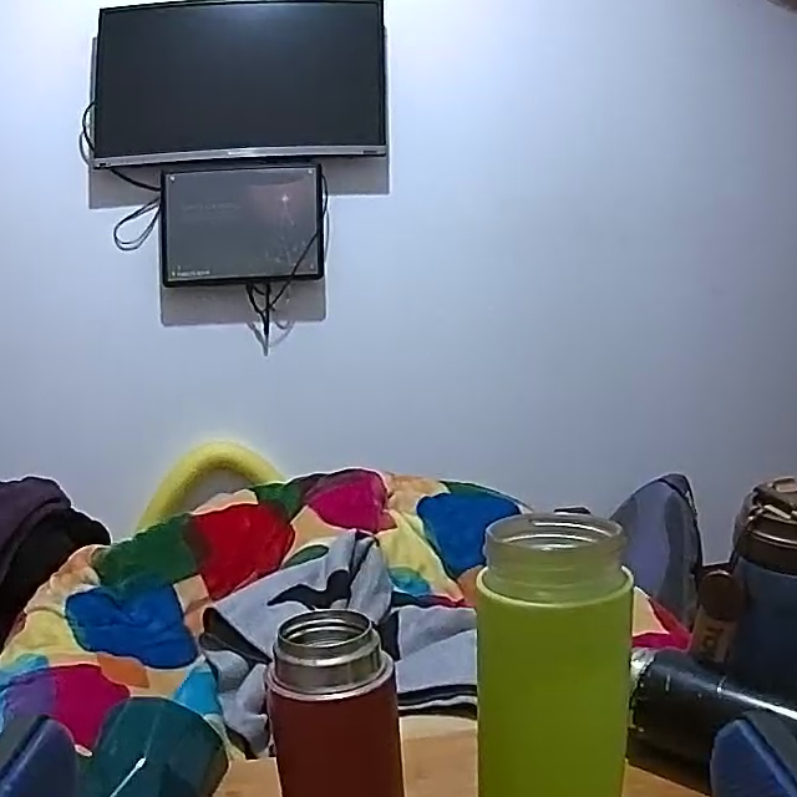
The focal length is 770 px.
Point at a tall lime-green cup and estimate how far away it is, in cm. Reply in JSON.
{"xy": [552, 580], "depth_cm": 27.2}
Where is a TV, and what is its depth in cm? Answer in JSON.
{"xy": [198, 81], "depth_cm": 167.2}
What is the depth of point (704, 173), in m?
2.041
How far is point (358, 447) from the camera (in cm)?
205.8
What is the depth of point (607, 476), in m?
2.218
